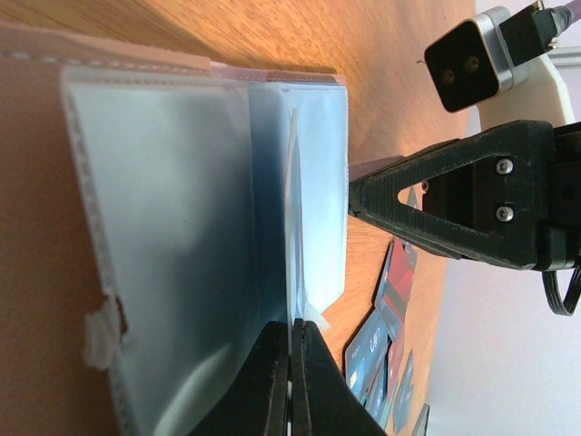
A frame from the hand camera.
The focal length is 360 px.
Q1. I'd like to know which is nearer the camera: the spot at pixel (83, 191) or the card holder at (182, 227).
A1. The spot at pixel (83, 191) is nearer.

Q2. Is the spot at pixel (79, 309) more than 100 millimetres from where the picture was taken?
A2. No.

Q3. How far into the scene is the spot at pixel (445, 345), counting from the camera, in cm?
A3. Somewhere near 73 centimetres.

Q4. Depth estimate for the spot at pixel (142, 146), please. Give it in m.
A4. Its depth is about 0.07 metres.

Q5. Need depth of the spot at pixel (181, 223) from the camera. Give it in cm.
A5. About 9 centimetres from the camera.

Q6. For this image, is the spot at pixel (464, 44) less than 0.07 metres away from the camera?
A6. No.

